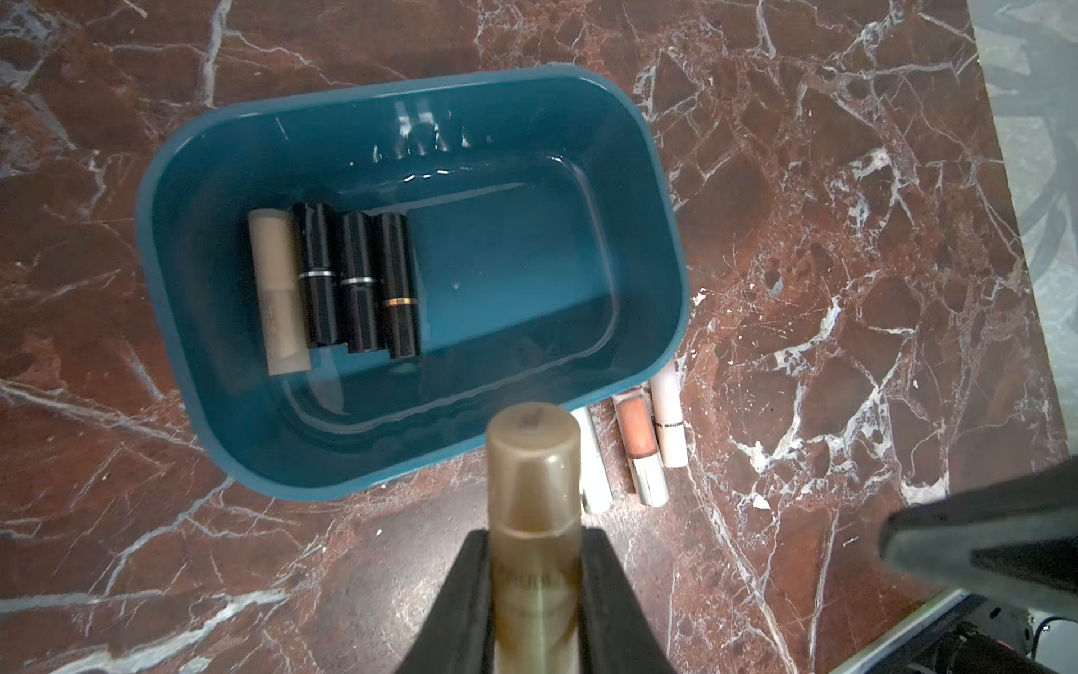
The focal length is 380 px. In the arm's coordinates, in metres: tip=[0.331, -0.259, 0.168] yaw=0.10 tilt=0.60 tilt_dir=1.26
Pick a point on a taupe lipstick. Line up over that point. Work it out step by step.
Taupe lipstick: at (533, 468)
Spot straight below the gripper: (536, 549)
Error right in the picture ≈ -0.009 m
Error up in the picture ≈ 0.025 m
Picture right, in the arm's axes = (cos(yaw), sin(yaw)) = (cos(0.10), sin(0.10)) = (0.995, 0.100)
Picture up, in the arm's axes = (-sin(yaw), cos(yaw)) = (-0.100, 0.995)
Move = error right · picture right + error up · picture up = -0.009 · (0.995, 0.100) + 0.025 · (-0.100, 0.995) = (-0.011, 0.024) m
Target = tip + move = (0.331, -0.259) + (-0.011, 0.024) = (0.320, -0.235) m
Length of the move = √((-0.011)² + 0.024²) = 0.026 m
Lined up to begin with (within 0.02 m)? 0.026 ≥ 0.02, so no
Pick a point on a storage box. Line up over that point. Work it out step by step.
Storage box: at (152, 245)
Spot straight below the gripper: (536, 549)
Error right in the picture ≈ -0.138 m
Error up in the picture ≈ 0.090 m
Picture right, in the arm's axes = (cos(yaw), sin(yaw)) = (cos(0.10), sin(0.10)) = (0.995, 0.100)
Picture up, in the arm's axes = (-sin(yaw), cos(yaw)) = (-0.100, 0.995)
Move = error right · picture right + error up · picture up = -0.138 · (0.995, 0.100) + 0.090 · (-0.100, 0.995) = (-0.146, 0.076) m
Target = tip + move = (0.331, -0.259) + (-0.146, 0.076) = (0.185, -0.183) m
Length of the move = √((-0.146)² + 0.076²) = 0.165 m
Lined up to begin with (within 0.02 m)? 0.165 ≥ 0.02, so no
